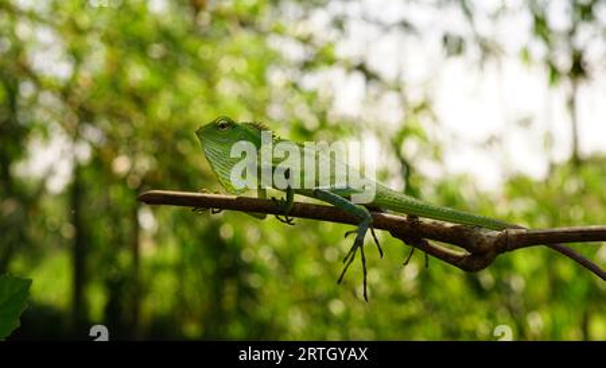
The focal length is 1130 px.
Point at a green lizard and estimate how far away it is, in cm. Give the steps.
Pixel: (333, 196)
Edges: (195, 134), (516, 225)
Span in the image = sqrt((516 - 195)^2 + (225 - 134)^2) = 334 px
True span ≈ 13.0 cm
Depth = focal length * true span / span in the image = 1130 * 13.0 / 334 = 44.0 cm
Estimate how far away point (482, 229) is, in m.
0.397
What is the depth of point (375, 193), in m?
0.432
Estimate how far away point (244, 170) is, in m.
0.442
